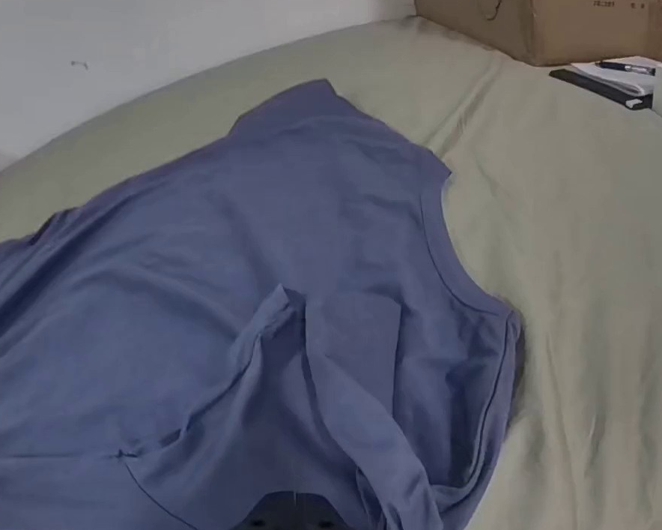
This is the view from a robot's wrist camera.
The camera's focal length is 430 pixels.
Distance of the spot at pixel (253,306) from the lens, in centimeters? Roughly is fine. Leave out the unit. 30
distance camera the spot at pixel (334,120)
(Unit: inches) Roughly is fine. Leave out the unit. 19
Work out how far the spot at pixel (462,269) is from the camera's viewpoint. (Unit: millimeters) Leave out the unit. 293
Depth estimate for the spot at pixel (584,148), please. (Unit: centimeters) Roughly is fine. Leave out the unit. 39
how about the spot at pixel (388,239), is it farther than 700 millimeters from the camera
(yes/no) no
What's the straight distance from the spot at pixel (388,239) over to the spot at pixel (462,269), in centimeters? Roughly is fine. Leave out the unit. 6
